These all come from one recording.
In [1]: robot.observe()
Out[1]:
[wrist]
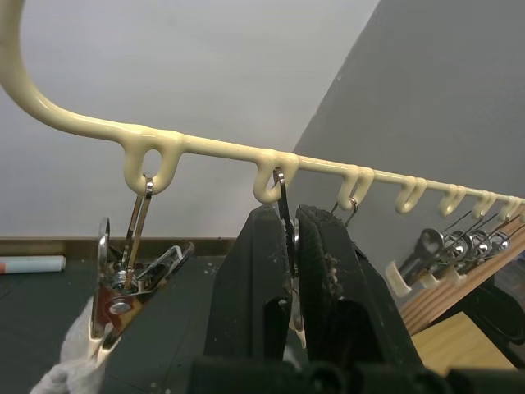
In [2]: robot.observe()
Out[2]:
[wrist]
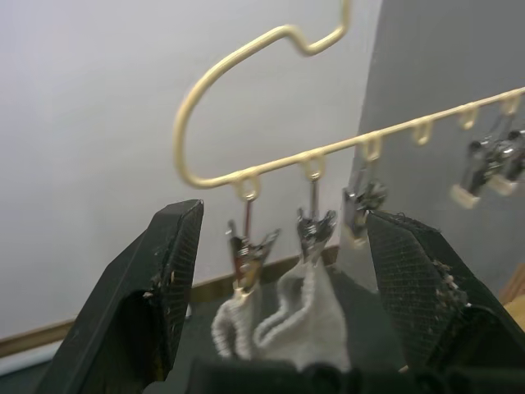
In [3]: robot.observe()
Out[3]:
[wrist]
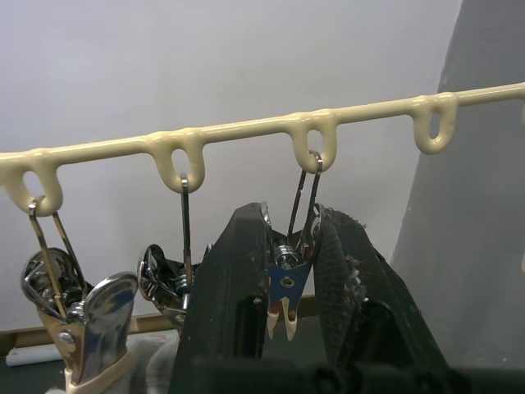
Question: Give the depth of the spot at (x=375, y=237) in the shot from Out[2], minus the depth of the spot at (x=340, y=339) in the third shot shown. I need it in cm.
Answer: 3.1

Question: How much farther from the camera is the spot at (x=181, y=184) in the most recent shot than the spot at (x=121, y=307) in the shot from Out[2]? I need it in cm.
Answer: 6.2

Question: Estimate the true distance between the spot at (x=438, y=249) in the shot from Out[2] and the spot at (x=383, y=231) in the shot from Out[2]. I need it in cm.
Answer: 2.0

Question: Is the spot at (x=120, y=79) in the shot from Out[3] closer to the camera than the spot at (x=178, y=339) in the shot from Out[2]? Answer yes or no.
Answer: No.

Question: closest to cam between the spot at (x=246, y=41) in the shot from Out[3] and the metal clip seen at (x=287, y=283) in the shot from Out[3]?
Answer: metal clip seen at (x=287, y=283) in the shot from Out[3]

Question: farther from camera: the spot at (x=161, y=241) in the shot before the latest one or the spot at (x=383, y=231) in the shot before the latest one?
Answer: spot at (x=383, y=231) in the shot before the latest one

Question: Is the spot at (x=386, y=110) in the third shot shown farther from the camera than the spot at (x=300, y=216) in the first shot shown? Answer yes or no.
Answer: Yes.

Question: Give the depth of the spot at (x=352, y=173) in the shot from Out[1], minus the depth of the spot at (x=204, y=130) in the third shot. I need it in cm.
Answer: 3.2

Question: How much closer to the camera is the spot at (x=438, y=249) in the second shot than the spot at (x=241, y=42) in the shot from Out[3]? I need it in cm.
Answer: 53.9

